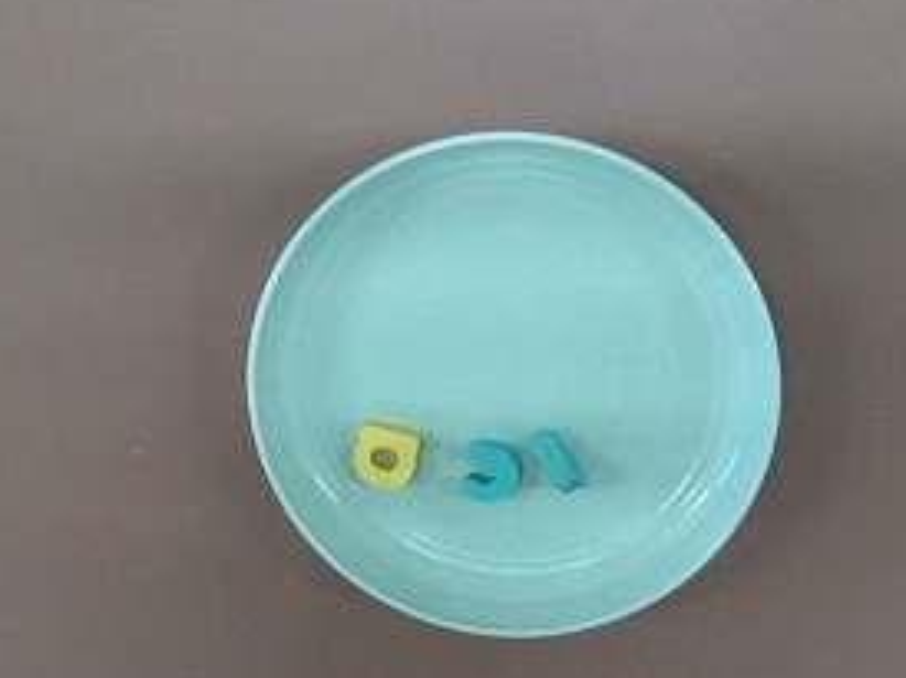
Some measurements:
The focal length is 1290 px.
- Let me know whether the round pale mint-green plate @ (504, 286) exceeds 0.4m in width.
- No
